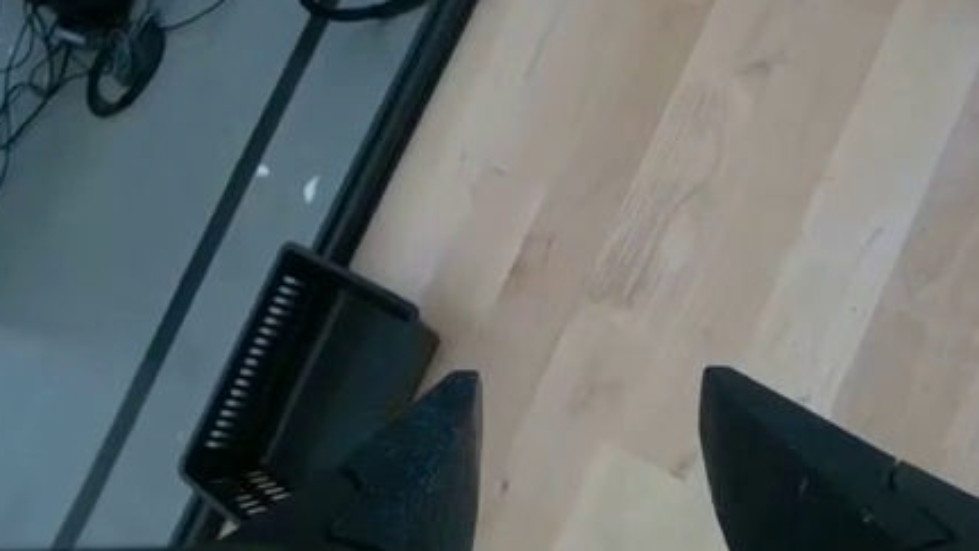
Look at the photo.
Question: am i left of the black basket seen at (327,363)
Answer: nope

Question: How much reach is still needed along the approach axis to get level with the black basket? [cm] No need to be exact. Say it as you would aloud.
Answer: thirty-two centimetres

